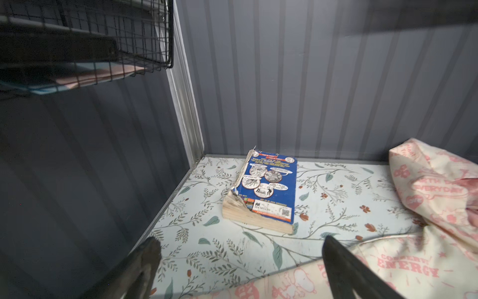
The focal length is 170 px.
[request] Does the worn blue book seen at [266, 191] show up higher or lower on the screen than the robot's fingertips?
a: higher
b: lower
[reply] a
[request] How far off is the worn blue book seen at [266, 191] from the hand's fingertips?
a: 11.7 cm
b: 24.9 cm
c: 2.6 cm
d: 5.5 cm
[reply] b
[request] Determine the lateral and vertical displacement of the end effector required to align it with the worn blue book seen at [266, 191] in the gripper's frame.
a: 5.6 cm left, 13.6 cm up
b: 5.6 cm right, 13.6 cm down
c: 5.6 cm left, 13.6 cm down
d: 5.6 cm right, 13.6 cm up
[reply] b
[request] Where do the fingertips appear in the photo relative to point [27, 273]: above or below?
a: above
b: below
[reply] a
